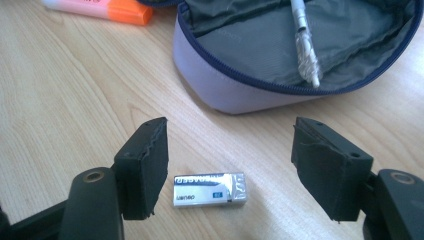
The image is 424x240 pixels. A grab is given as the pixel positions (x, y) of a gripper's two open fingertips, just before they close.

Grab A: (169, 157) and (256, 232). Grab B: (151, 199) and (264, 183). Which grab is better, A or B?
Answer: B

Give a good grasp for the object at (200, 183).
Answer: [[208, 161], [210, 227]]

